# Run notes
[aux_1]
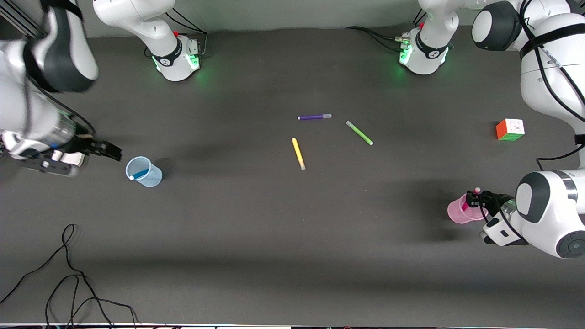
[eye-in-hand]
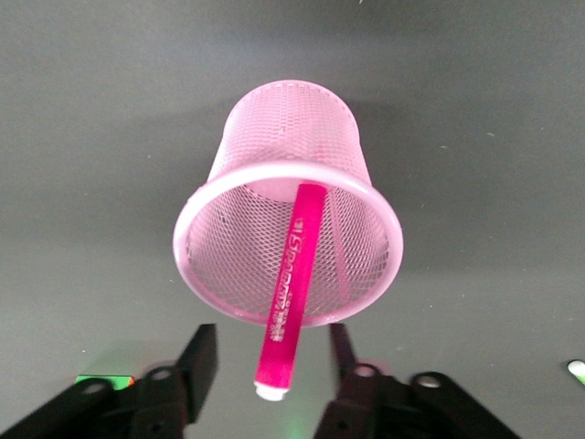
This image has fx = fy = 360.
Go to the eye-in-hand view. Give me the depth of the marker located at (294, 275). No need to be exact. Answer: 14cm
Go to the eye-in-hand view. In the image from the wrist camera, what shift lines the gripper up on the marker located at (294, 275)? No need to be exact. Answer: right: 1cm, then up: 4cm
